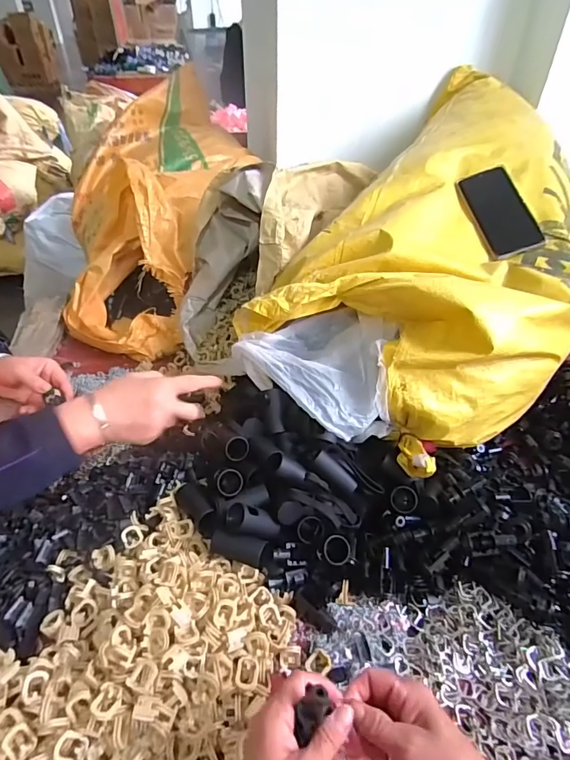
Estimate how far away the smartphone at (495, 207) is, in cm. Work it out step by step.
Edge pixels: (479, 172), (521, 253)
Real size across the view ≈ 13.9 cm
Apparent size = √((521 - 479)² + (253 - 172)²) = 91 px
Focal length ≈ 440 px
Depth = focal length · real size / apparent size = 440 · 13.9 / 91 = 67.2 cm
